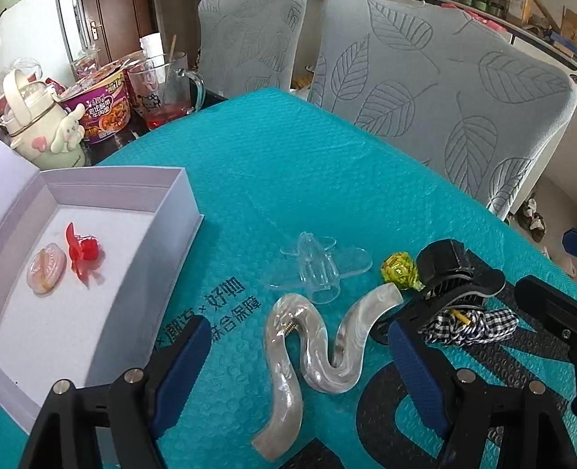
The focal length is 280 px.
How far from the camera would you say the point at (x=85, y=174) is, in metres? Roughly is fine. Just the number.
0.22

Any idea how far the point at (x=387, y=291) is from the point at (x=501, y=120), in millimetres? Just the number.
343

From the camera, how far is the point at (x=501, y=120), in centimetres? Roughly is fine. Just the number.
28

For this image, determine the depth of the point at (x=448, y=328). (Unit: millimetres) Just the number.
148

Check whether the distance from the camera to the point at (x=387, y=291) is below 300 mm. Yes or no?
Yes

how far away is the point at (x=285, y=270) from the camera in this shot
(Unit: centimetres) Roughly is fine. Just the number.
21

